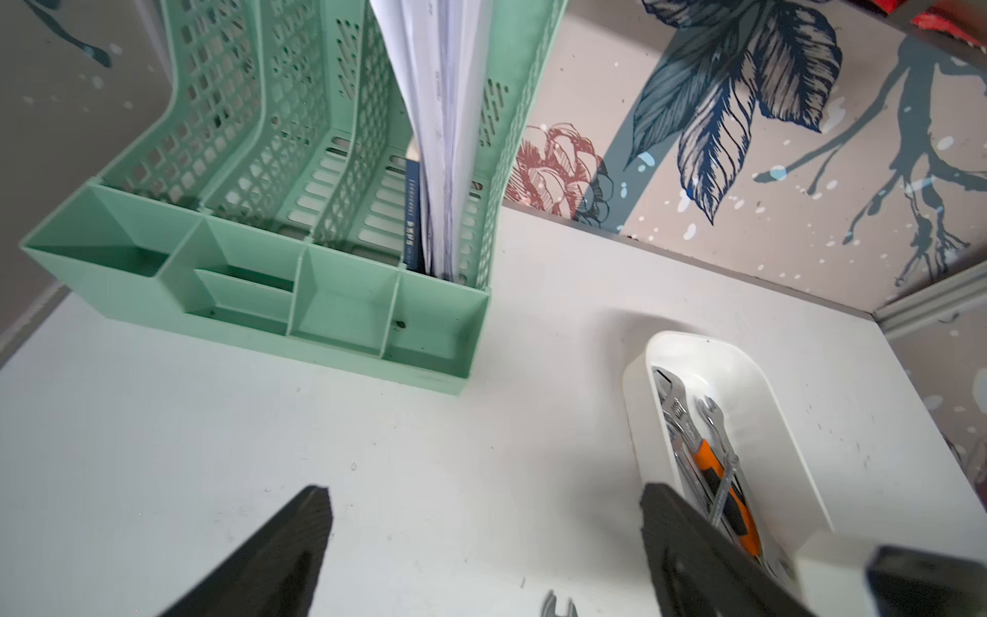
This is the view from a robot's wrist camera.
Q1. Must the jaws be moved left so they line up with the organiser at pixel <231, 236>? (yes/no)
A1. Yes

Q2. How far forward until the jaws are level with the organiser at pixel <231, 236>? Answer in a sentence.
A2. Along the tool axis, the organiser at pixel <231, 236> sits beyond the tool tip by 8.9 inches.

